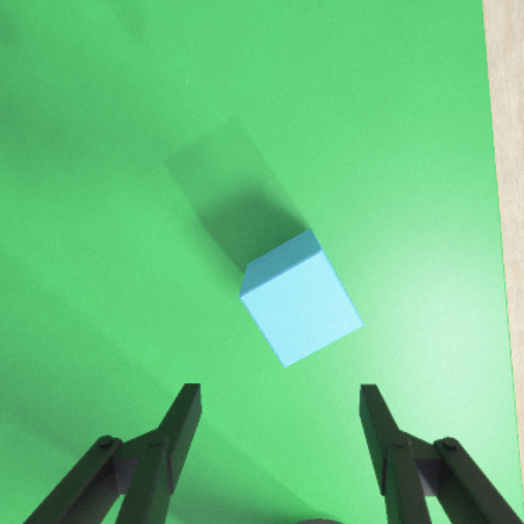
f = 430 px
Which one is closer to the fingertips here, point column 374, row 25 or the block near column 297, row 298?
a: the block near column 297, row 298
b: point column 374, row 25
a
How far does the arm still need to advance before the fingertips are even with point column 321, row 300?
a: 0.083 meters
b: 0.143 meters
a
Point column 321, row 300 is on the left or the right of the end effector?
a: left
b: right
b
